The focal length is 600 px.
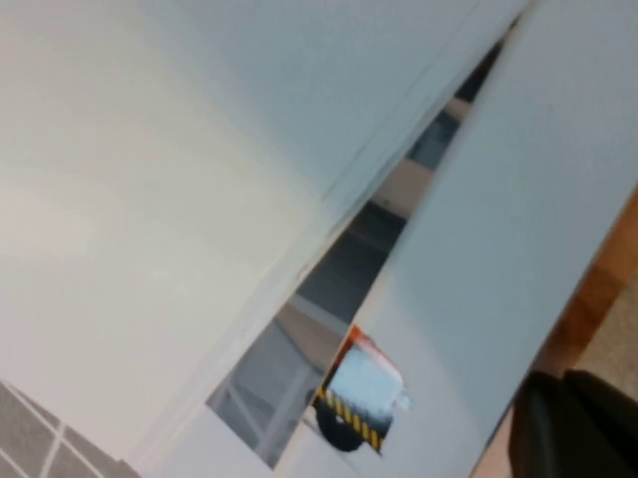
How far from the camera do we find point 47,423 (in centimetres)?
23.7

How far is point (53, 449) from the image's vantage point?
0.799 ft

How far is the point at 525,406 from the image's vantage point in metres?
0.107

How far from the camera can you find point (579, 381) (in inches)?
4.24

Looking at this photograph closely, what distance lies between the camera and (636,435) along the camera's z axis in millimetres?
91

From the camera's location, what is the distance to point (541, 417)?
0.320ft
